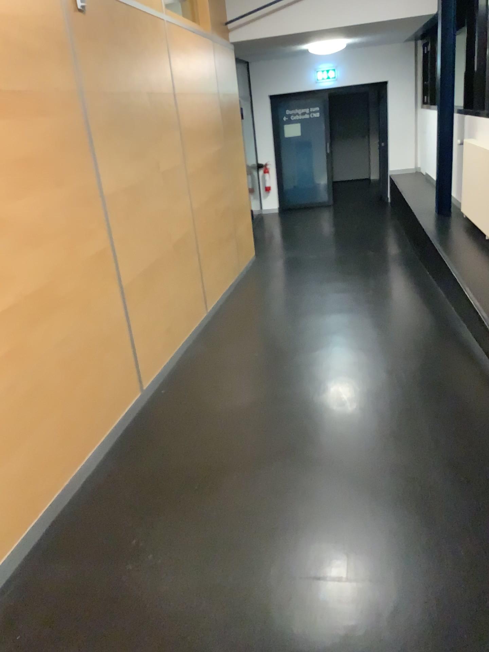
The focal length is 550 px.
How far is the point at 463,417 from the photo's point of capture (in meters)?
2.68

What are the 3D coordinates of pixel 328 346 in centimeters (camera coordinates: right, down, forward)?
(60, 19, 381)

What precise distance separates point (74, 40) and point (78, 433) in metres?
1.80

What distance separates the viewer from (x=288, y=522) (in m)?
2.05

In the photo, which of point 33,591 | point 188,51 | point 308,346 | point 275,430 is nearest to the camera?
point 33,591

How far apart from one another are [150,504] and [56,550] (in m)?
0.39

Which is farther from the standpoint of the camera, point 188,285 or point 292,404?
point 188,285

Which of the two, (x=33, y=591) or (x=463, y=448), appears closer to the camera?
(x=33, y=591)

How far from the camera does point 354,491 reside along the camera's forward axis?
220 centimetres

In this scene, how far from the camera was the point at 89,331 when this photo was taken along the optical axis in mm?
2574

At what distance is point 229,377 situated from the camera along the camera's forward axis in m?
3.50

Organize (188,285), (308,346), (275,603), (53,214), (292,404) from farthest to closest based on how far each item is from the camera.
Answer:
(188,285) > (308,346) > (292,404) > (53,214) > (275,603)

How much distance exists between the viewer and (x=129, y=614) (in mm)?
1706

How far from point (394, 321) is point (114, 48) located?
269cm

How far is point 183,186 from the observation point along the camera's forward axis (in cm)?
422

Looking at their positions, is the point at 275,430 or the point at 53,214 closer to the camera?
the point at 53,214

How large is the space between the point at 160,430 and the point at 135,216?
4.13ft

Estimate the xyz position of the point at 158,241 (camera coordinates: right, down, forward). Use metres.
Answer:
(-0.57, -0.51, 3.61)

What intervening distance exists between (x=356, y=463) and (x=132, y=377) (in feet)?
4.54

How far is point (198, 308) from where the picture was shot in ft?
15.1

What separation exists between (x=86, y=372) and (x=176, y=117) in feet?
7.74

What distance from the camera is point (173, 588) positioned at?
5.87 feet

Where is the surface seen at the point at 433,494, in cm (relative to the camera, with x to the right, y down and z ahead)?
(74, 69, 214)
